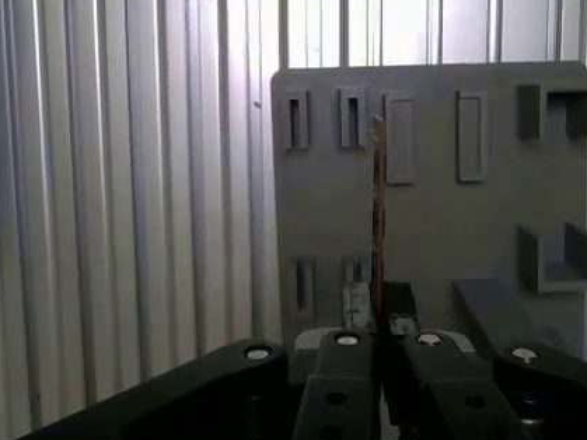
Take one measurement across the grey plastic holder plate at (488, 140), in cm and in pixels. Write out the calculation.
True span ≈ 20.4 cm
Edge pixels: (278, 208), (584, 208)
Span in the image = 584 − 278 = 306 px
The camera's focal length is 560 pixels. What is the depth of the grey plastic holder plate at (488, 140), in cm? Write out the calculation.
Distance from the camera = focal length × true span / span in the image = 560 × 20.4 / 306 = 37.3 cm
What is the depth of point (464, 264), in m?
0.37
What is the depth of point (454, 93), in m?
0.36
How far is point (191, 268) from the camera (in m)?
0.38
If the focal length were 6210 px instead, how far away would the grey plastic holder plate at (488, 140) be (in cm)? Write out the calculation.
Distance from the camera = focal length × true span / span in the image = 6210 × 20.4 / 306 = 414.0 cm
